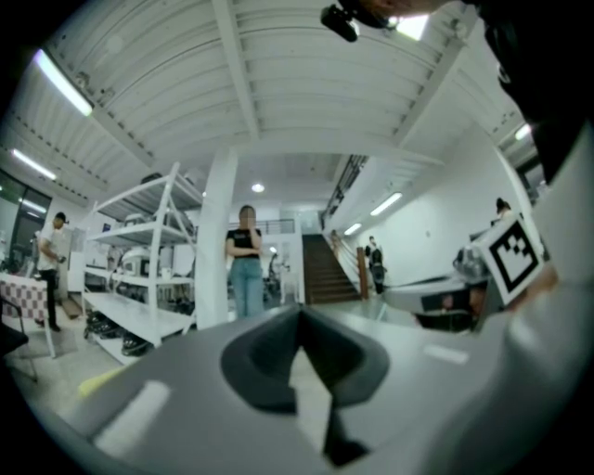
**How far apart are the surface at x=266, y=247 and the surface at x=300, y=184 in real space, point to point, in centimetres? No need to be exact.**
381 centimetres

**I want to know how far the surface at x=340, y=294 is from the camera. (in centimetres) No need to be exact.**
336 centimetres

**Who is nearer to the camera, the surface at x=395, y=227 or the surface at x=405, y=137?**
the surface at x=405, y=137

**Which is the more faraway one, the surface at x=206, y=212 or the surface at x=277, y=211?**
the surface at x=277, y=211

**How long would a straight line from the surface at x=405, y=137 to the surface at x=277, y=211 be, in centimetres? No need to be exact.**
657 centimetres

**How far away does the surface at x=266, y=247 sit from the point where this was shot, in centimetres? No need to be exact.**
711 centimetres

**How far into the scene is the surface at x=300, y=184, counting from the camera, in centimetres? No need to be exact.**
727 centimetres

**how far is it the surface at x=206, y=212 to the surface at x=340, y=294
(in centimetres) No need to be exact.**
336 centimetres

